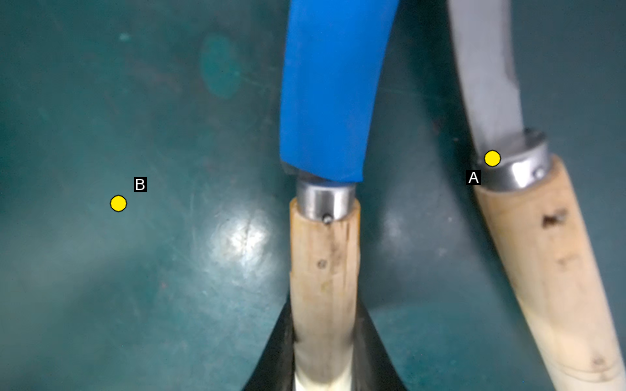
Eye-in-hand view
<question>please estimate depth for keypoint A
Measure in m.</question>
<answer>0.06</answer>
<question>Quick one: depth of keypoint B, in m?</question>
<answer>0.08</answer>
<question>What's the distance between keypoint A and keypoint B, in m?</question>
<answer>0.12</answer>
